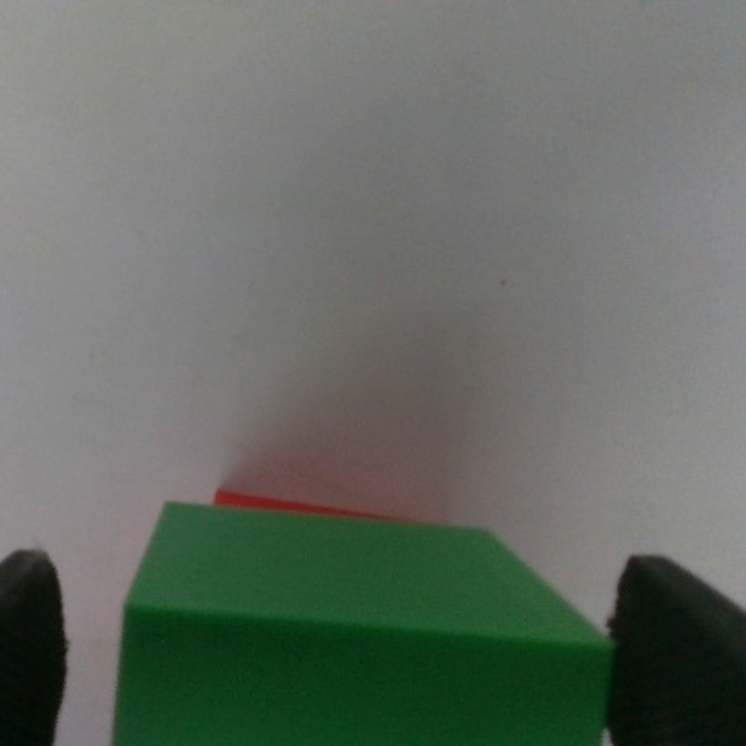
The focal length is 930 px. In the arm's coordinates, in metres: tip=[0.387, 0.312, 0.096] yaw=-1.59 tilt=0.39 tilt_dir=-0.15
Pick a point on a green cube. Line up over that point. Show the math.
Green cube: at (359, 635)
Where the gripper would land: (327, 630)
Gap right in the picture ≈ 0.001 m
Gap up in the picture ≈ 0.005 m
Picture right, in the arm's axes = (cos(yaw), sin(yaw)) = (cos(-1.59), sin(-1.59)) = (-0.019, -1.000)
Picture up, in the arm's axes = (-sin(yaw), cos(yaw)) = (1.000, -0.019)
Move = gap right × picture right + gap up × picture up = 0.001 × (-0.019, -1.000) + 0.005 × (1.000, -0.019) = (0.005, -0.001) m
Goal = tip + move = (0.387, 0.312) + (0.005, -0.001) = (0.392, 0.311) m
Length of the move = √(0.005² + (-0.001)²) = 0.005 m
Lined up before moving (within 0.02 m)? 0.005 < 0.02, so yes
